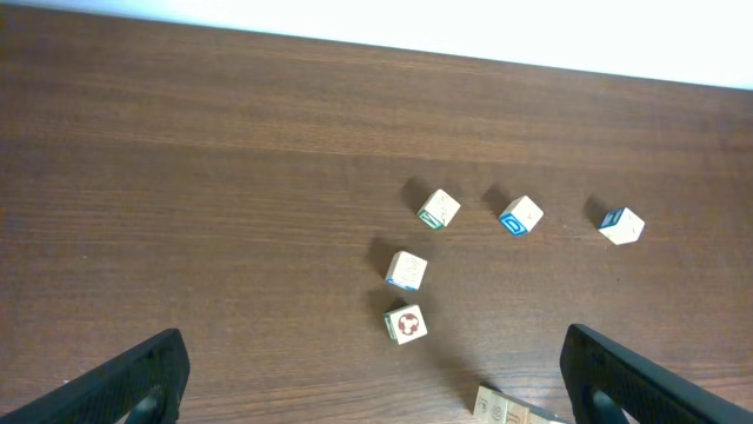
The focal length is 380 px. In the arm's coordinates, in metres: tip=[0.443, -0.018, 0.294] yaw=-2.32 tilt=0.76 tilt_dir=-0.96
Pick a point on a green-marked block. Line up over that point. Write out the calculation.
Green-marked block: pixel (438, 209)
Spot straight below the gripper: (315, 329)
Error right in the image ≈ 0.121 m
Error up in the image ≈ 0.125 m
Image right, in the arm's axes = (cos(yaw), sin(yaw)) = (cos(-2.32), sin(-2.32)) = (-0.681, -0.732)
Image up, in the arm's axes = (-sin(yaw), cos(yaw)) = (0.732, -0.681)
Move = error right × image right + error up × image up = 0.121 × (-0.681, -0.732) + 0.125 × (0.732, -0.681) = (0.009, -0.174) m
New position = tip + move = (0.443, -0.018) + (0.009, -0.174) = (0.452, -0.192) m
Length of the move = √(0.009² + (-0.174)²) = 0.174 m
Lined up before moving (within 0.02 m)? 0.174 ≥ 0.02, so no
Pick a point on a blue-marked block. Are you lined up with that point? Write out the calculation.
Blue-marked block: pixel (520, 214)
Spot straight below the gripper: (315, 329)
Error right in the image ≈ 0.218 m
Error up in the image ≈ 0.125 m
Image right, in the arm's axes = (cos(yaw), sin(yaw)) = (cos(-2.32), sin(-2.32)) = (-0.681, -0.732)
Image up, in the arm's axes = (-sin(yaw), cos(yaw)) = (0.732, -0.681)
Move = error right × image right + error up × image up = 0.218 × (-0.681, -0.732) + 0.125 × (0.732, -0.681) = (-0.057, -0.245) m
New position = tip + move = (0.443, -0.018) + (-0.057, -0.245) = (0.386, -0.263) m
Length of the move = √((-0.057)² + (-0.245)²) = 0.252 m
Lined up (within 0.02 m)? 0.252 ≥ 0.02, so no
